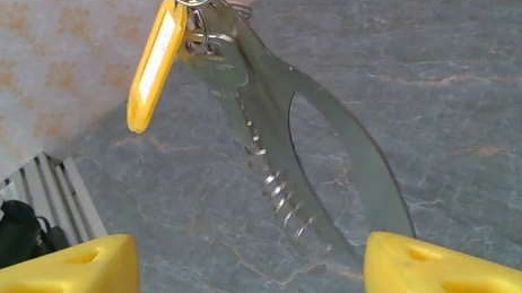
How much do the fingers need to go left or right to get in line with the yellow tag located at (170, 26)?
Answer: Close to 2.3 centimeters left.
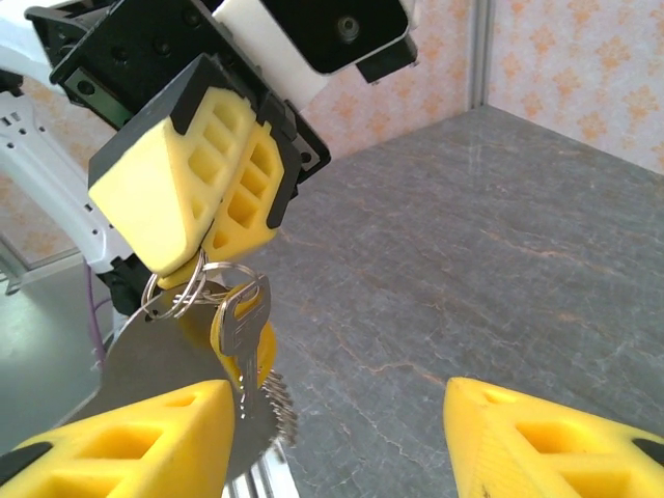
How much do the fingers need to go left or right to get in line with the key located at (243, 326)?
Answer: Close to 2.7 centimeters left.
